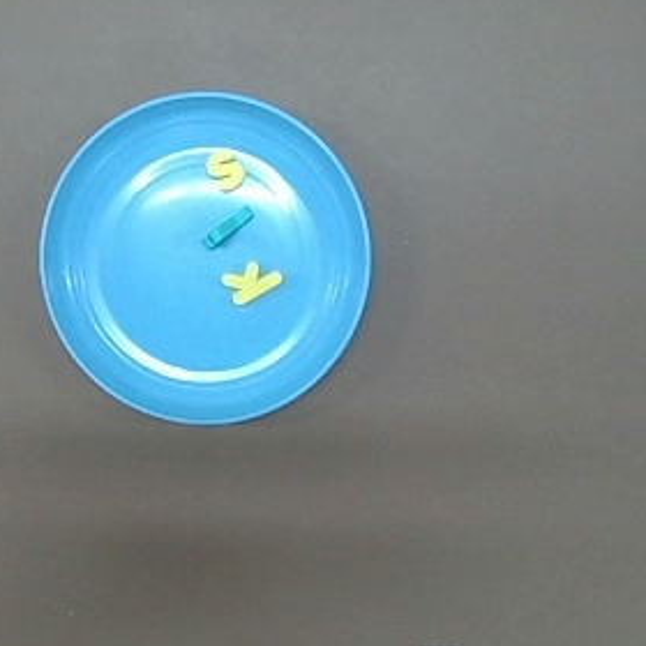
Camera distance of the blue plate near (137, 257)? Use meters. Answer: I'd estimate 0.551 m.
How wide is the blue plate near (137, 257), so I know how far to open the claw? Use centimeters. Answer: That'd be about 19.8 cm.
